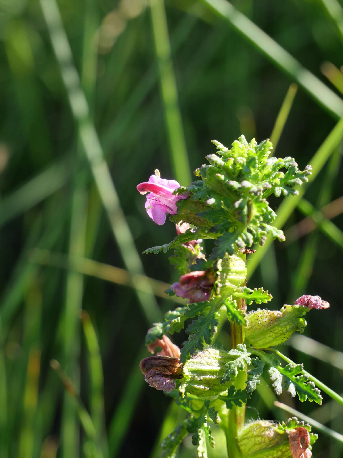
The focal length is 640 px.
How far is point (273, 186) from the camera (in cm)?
11.4
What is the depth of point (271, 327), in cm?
11.4
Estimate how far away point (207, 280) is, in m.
0.108
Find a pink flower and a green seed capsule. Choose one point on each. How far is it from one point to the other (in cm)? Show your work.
Pink flower: at (160, 197), depth: about 11.9 cm
Green seed capsule: at (274, 325), depth: about 11.4 cm
Offset in the image plane: about 3.1 cm
Depth offset = 11.9 - 11.4 = 0.5 cm
Total distance = sqrt(offset in the image plane^2 + depth offset^2) = sqrt(3.1^2 + 0.5^2) = 3.1 cm
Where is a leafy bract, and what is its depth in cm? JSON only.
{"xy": [290, 379], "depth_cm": 11.0}
